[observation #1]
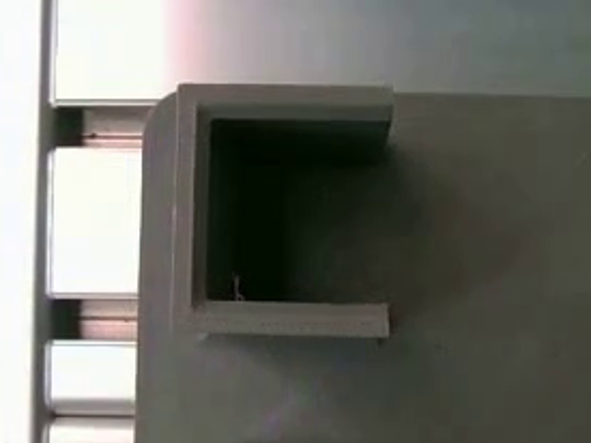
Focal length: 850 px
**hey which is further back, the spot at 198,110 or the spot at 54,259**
spot at 54,259

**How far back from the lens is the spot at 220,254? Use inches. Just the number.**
5.5

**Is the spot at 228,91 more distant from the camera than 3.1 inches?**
Yes

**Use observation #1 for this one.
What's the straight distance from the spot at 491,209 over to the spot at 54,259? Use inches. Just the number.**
3.5

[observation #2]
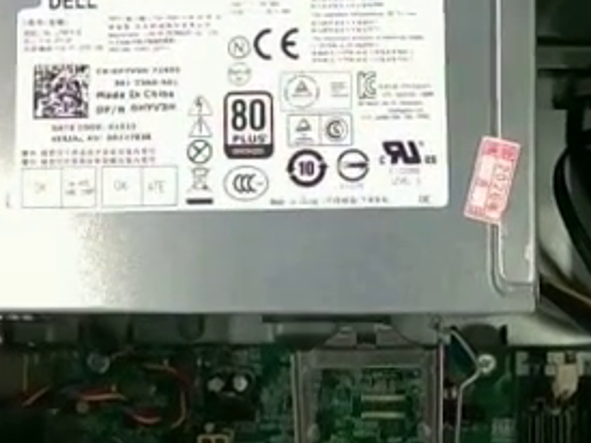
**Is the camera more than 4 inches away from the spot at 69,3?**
Yes

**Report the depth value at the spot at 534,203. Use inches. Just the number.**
5.9

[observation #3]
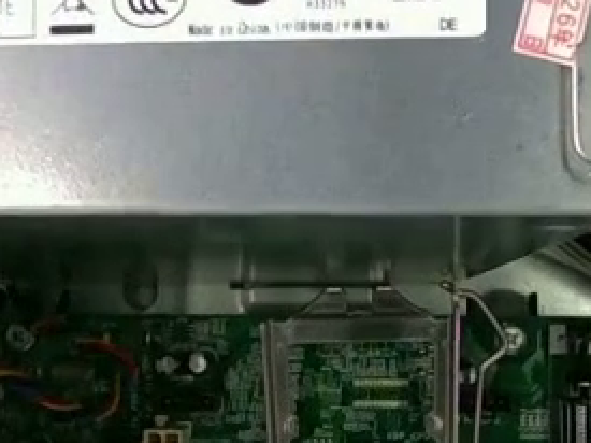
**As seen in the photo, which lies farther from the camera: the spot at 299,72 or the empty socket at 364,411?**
empty socket at 364,411

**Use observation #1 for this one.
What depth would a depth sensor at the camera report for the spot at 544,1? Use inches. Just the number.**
6.9

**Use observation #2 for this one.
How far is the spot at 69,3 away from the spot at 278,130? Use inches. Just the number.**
1.8

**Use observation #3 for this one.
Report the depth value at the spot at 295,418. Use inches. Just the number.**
8.8

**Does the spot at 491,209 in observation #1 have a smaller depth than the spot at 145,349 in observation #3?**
Yes

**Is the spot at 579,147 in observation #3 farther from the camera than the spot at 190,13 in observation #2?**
No

